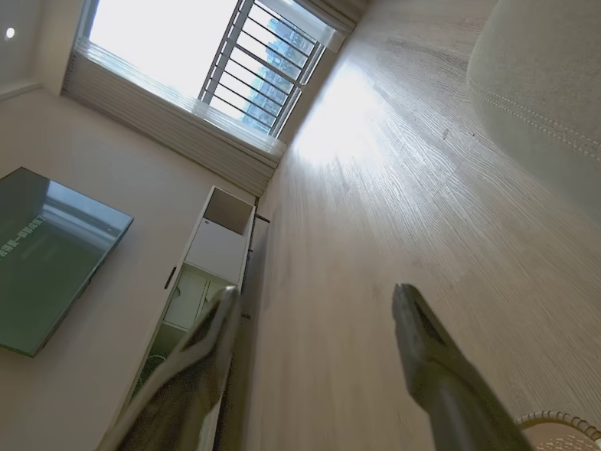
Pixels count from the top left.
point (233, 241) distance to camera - 228.7 centimetres.
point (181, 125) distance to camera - 349.3 centimetres.
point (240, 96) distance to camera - 358.7 centimetres.
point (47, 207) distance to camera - 212.9 centimetres.
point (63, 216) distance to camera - 213.8 centimetres.
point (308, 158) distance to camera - 259.3 centimetres.
